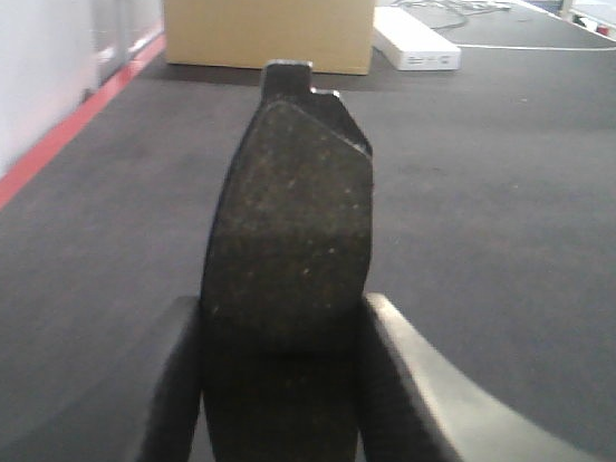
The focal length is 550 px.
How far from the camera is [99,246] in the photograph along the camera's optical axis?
1.895 feet

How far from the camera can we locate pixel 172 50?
117.6 cm

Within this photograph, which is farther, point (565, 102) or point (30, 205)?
point (565, 102)

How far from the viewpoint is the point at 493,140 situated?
0.892 m

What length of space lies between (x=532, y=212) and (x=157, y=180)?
0.474 meters

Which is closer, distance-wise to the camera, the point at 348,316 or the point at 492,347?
the point at 348,316

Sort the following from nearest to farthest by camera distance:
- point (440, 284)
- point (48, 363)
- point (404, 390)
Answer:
1. point (404, 390)
2. point (48, 363)
3. point (440, 284)

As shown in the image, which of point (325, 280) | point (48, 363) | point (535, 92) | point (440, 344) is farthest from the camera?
point (535, 92)

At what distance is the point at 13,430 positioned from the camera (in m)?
0.387

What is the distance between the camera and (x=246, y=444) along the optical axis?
13.2cm

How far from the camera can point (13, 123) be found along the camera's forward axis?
0.793 m

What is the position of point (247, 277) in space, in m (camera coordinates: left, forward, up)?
(0.013, 0.116, -0.010)

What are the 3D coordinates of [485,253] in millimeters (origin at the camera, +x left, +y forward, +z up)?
(-189, 601, -24)

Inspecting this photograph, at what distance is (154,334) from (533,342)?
0.455m

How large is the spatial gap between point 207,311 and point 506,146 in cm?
83.1

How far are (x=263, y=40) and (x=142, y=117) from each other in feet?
1.257

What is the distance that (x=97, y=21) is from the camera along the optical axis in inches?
42.80

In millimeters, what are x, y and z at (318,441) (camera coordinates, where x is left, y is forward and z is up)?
(-2, 132, -49)

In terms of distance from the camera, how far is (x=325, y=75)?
3.884ft

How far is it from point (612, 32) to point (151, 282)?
1737mm

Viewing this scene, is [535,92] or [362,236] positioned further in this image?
[535,92]

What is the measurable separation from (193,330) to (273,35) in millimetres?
1137

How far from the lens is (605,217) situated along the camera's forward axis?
68.8cm
